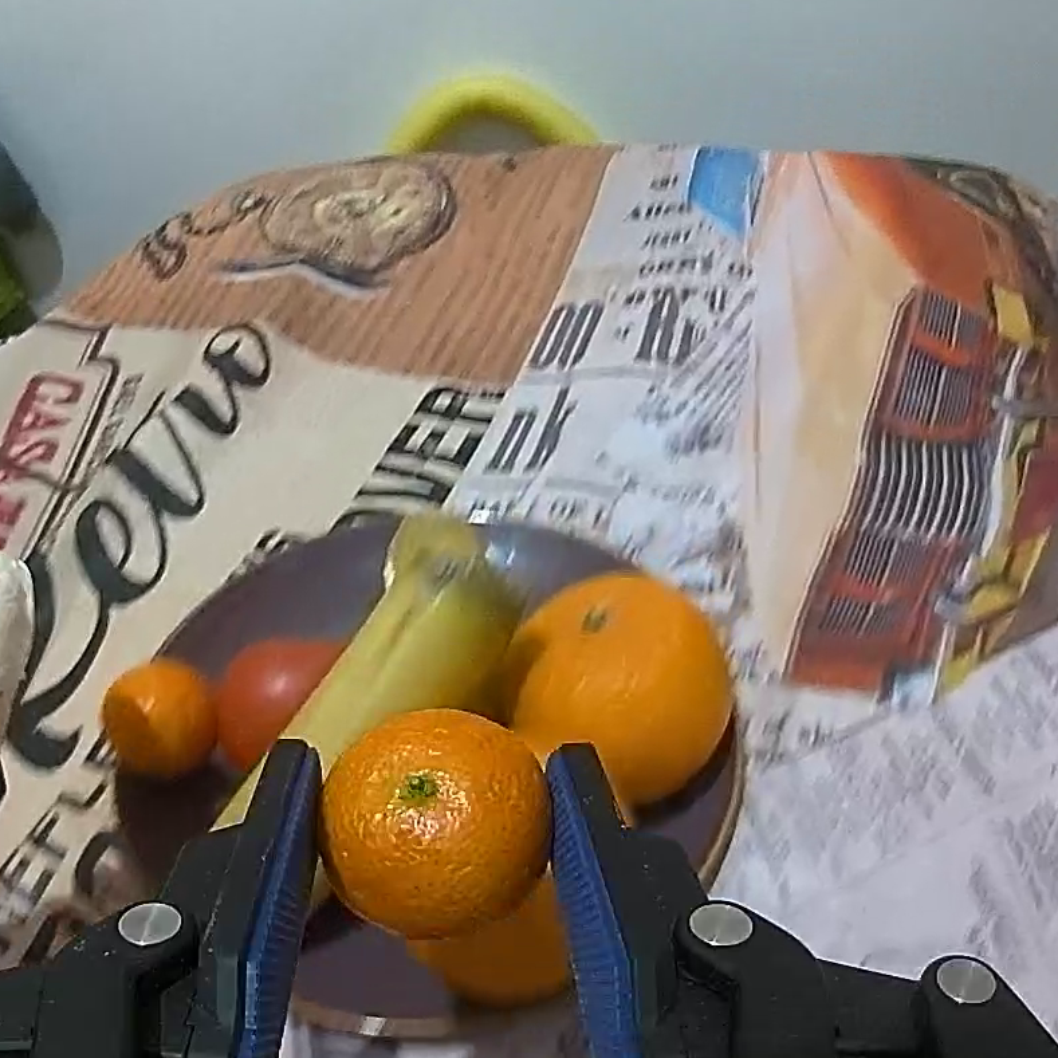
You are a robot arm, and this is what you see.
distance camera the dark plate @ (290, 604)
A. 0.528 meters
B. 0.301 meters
B
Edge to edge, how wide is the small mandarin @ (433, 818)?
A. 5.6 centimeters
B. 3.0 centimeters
B
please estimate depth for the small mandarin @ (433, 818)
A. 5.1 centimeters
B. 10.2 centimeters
B
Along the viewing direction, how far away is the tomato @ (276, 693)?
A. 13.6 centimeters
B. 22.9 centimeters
B
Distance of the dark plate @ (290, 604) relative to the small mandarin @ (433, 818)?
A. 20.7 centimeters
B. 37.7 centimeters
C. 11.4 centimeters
A
